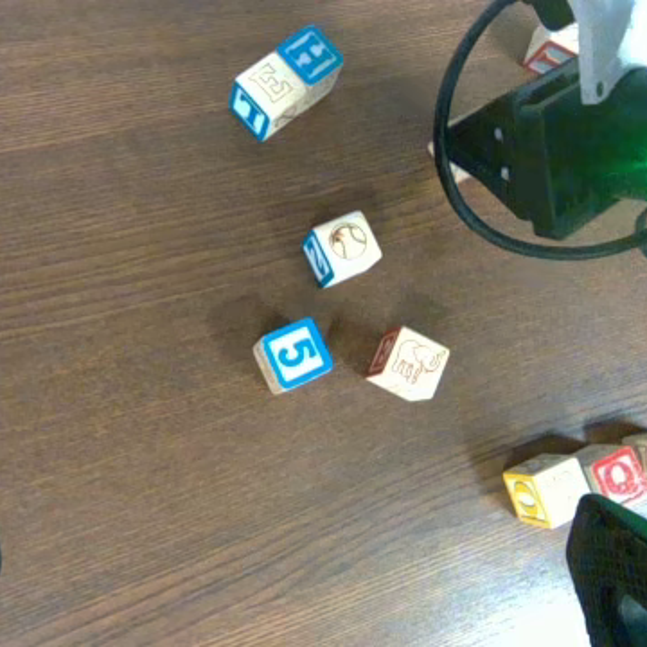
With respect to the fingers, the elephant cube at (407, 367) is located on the right.
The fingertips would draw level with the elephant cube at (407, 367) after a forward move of 20.1 cm.
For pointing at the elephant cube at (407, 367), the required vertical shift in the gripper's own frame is down.
